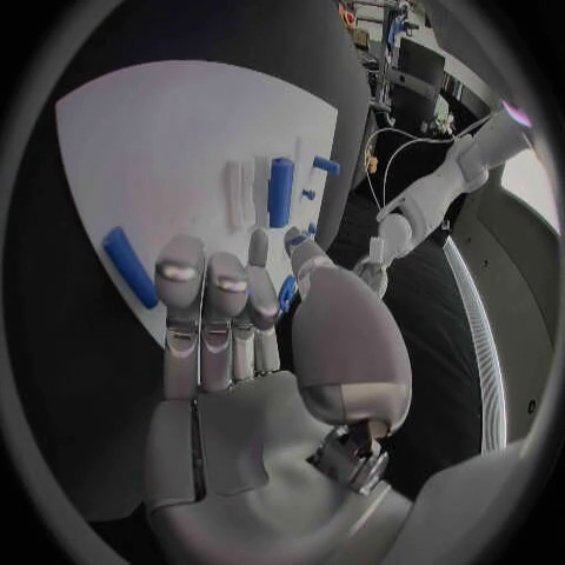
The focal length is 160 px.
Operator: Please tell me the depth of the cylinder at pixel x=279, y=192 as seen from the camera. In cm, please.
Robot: 15.0 cm
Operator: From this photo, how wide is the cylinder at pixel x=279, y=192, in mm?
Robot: 23 mm
